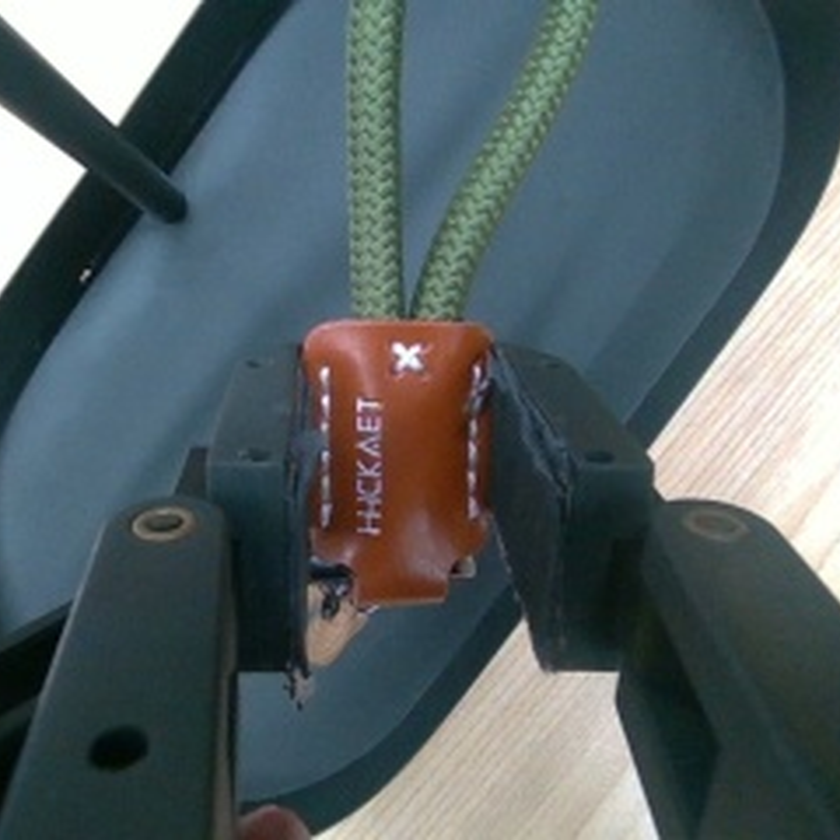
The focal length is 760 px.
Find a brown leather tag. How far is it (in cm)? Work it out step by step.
Location: (397, 372)
Edges: (397, 323), (397, 603)
Size in pixels = 603 - 323 = 280 px
True size ≈ 3.8 cm
Distance = focal length * true size / size in pixels = 760 * 3.8 / 280 = 10.3 cm
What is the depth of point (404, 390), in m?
0.10
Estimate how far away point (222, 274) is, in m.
0.22
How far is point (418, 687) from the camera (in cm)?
21.3
